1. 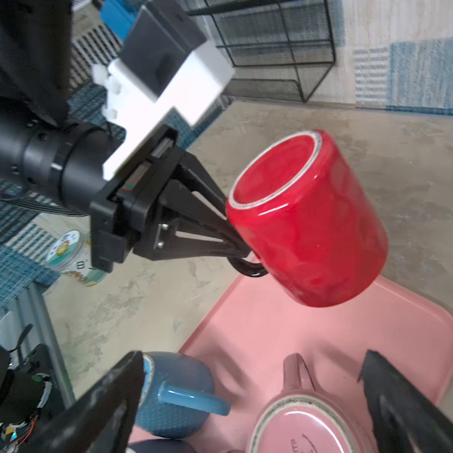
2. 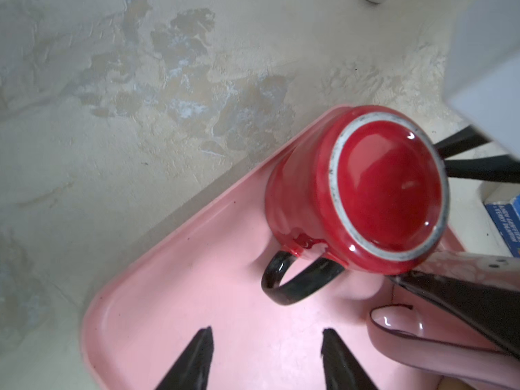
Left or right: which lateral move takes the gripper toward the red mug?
right
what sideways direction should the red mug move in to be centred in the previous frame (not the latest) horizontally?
left
